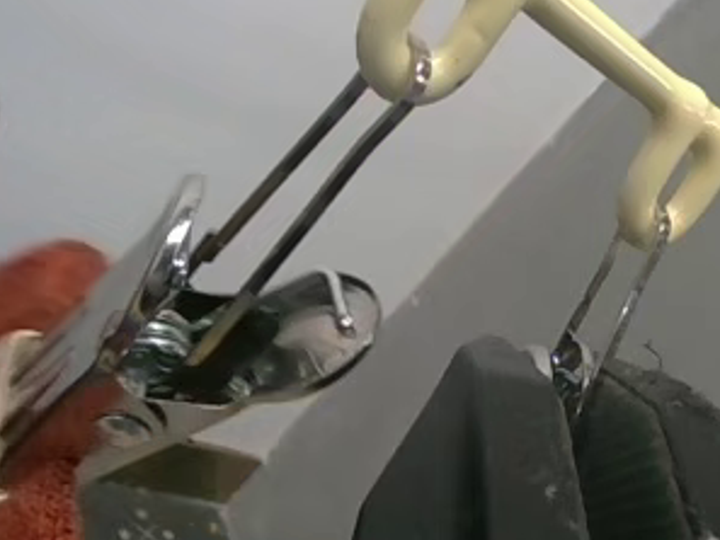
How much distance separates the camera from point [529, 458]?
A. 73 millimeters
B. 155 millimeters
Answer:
A. 73 millimeters
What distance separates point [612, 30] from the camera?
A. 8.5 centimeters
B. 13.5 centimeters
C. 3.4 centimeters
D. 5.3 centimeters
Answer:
B. 13.5 centimeters
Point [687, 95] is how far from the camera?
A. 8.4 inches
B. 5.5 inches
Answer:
B. 5.5 inches
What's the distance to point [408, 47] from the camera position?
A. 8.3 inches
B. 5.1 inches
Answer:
B. 5.1 inches
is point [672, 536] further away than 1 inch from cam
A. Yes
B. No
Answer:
A. Yes
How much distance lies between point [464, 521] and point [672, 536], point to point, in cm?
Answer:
1.6 centimeters.
